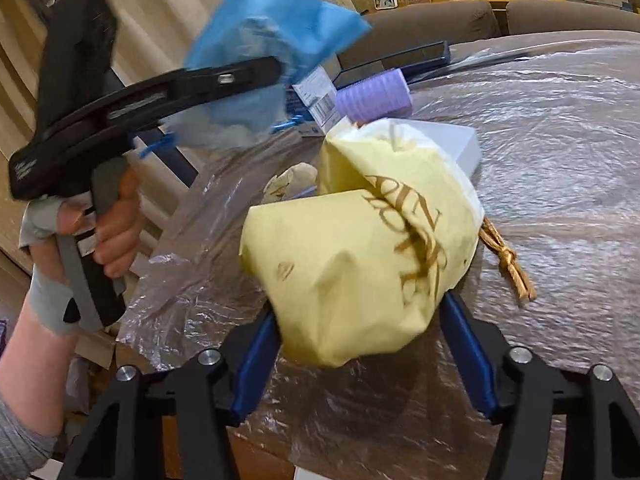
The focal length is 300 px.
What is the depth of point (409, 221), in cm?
10.6
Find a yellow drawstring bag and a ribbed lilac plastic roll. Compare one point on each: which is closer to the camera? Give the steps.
Yellow drawstring bag: at (356, 265), depth ≈ 9.7 cm
Ribbed lilac plastic roll: at (378, 96), depth ≈ 26.2 cm
Compare the depths: 9.7 < 26.2
Closer to the camera: yellow drawstring bag
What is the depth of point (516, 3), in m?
0.726
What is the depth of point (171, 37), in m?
0.898
